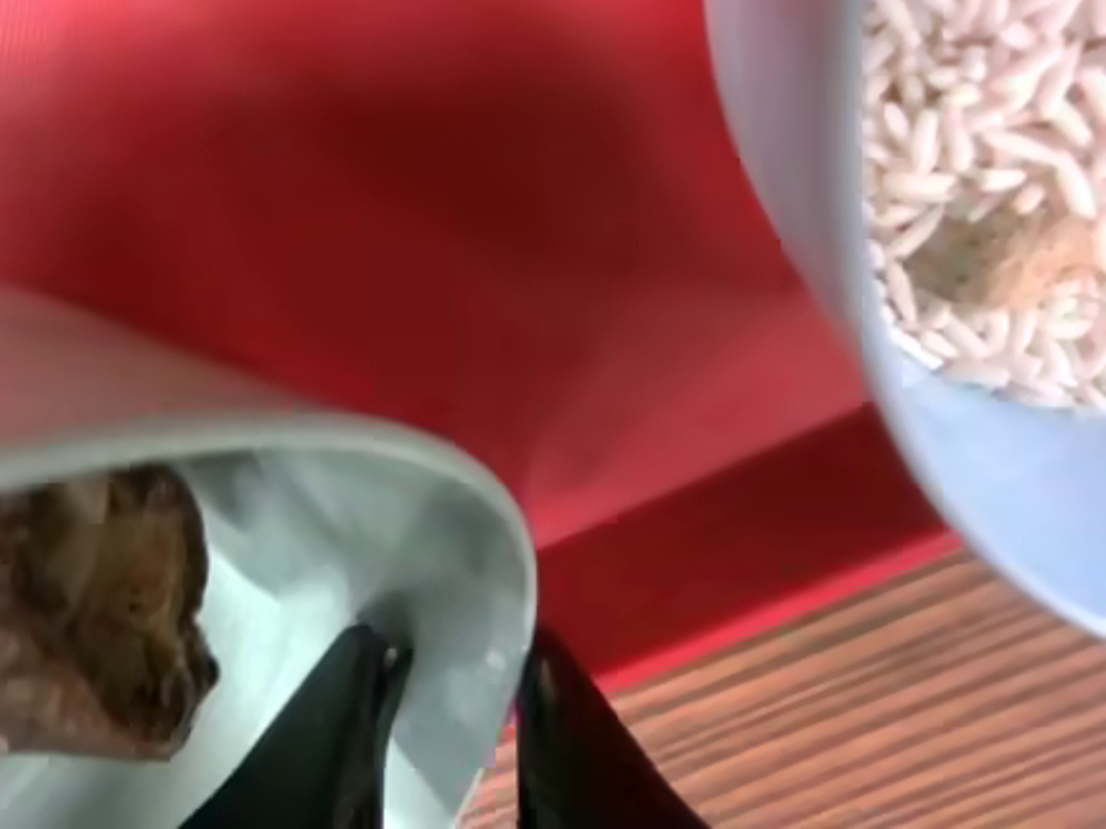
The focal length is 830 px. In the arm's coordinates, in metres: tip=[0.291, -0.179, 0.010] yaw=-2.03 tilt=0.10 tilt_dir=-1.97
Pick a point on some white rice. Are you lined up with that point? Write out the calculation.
White rice: at (1069, 29)
Where the gripper would land: (447, 666)
Offset right in the picture ≈ 0.054 m
Offset up in the picture ≈ 0.068 m
Picture right, in the arm's axes = (cos(yaw), sin(yaw)) = (cos(-2.03), sin(-2.03)) = (-0.443, -0.896)
Picture up, in the arm's axes = (-sin(yaw), cos(yaw)) = (0.896, -0.443)
Move = offset right × picture right + offset up × picture up = 0.054 × (-0.443, -0.896) + 0.068 × (0.896, -0.443) = (0.037, -0.079) m
Goal = tip + move = (0.291, -0.179) + (0.037, -0.079) = (0.328, -0.258) m
Length of the move = √(0.037² + (-0.079)²) = 0.087 m
Lined up (within 0.02 m)? 0.087 ≥ 0.02, so no
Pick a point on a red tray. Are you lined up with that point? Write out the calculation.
Red tray: at (329, 138)
Where the gripper would land: (447, 666)
Offset right in the picture ≈ -0.011 m
Offset up in the picture ≈ 0.056 m
Picture right, in the arm's axes = (cos(yaw), sin(yaw)) = (cos(-2.03), sin(-2.03)) = (-0.443, -0.896)
Picture up, in the arm's axes = (-sin(yaw), cos(yaw)) = (0.896, -0.443)
Move = offset right × picture right + offset up × picture up = -0.011 × (-0.443, -0.896) + 0.056 × (0.896, -0.443) = (0.055, -0.015) m
Goal = tip + move = (0.291, -0.179) + (0.055, -0.015) = (0.346, -0.194) m
Length of the move = √(0.055² + (-0.015)²) = 0.057 m
Lined up (within 0.02 m)? 0.057 ≥ 0.02, so no
